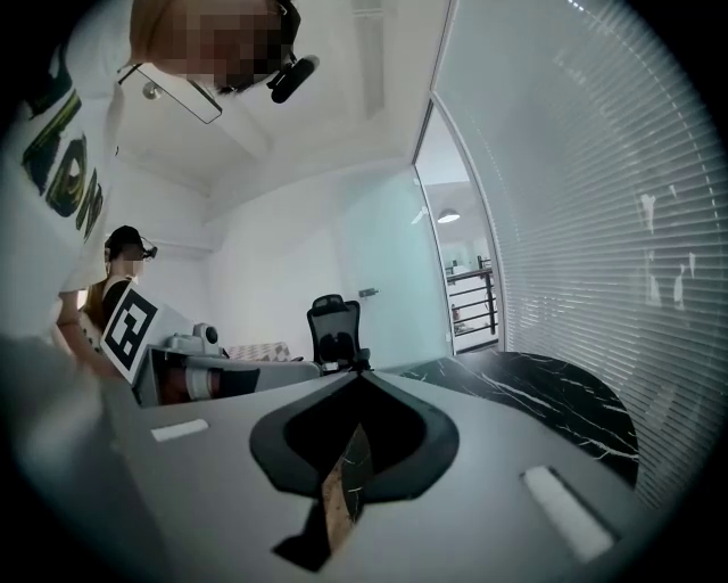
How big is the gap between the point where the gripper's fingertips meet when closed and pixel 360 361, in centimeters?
114.0

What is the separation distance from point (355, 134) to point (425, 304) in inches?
90.41

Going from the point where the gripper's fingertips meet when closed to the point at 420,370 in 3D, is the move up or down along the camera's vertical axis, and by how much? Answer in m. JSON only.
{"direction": "down", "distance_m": 0.308}

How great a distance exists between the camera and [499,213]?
70.1 centimetres

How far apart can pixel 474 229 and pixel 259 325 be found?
374.8 cm

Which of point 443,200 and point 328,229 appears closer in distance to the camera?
point 328,229

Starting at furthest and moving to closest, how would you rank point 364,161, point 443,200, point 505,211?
1. point 443,200
2. point 364,161
3. point 505,211

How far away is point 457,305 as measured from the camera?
6.850 feet

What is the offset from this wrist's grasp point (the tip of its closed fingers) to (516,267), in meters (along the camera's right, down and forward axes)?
(0.752, -0.154, 0.562)

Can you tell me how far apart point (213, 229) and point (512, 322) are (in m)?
3.417

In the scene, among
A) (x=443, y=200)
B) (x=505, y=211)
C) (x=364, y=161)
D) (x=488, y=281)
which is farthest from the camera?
(x=443, y=200)

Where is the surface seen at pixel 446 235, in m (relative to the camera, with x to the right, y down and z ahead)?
(1.438, -0.920, 2.754)

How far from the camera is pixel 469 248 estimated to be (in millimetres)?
2732

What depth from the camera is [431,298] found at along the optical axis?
5.853ft

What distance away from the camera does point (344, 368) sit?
1.473 m

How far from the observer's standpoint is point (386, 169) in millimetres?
1773

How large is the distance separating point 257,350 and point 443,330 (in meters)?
1.848

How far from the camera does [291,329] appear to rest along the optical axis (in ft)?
6.187

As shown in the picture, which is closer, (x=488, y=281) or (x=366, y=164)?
(x=366, y=164)

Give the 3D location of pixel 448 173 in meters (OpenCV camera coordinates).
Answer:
(1.099, -1.482, 1.850)

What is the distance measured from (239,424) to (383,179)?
2.187 m

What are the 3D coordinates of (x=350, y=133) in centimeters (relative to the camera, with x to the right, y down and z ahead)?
(-17.1, -200.6, 178.3)

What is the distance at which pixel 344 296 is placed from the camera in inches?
72.20

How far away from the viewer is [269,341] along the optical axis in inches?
75.29

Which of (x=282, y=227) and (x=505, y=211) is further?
(x=282, y=227)

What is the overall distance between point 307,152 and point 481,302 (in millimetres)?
3045

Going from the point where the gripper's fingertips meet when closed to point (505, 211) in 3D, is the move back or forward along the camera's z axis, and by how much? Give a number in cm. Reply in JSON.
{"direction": "forward", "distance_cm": 55.0}
